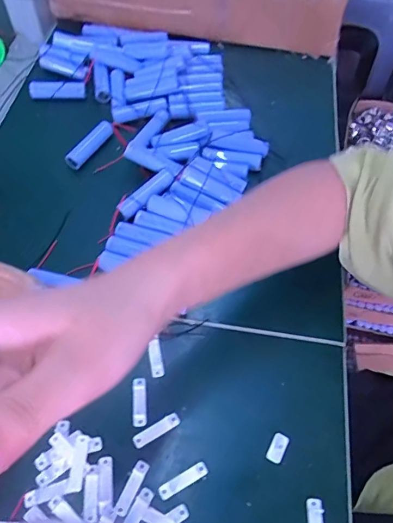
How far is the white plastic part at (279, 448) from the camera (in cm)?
32.6
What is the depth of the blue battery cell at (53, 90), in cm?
51.8
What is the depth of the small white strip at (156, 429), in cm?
32.9
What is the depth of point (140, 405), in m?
0.338
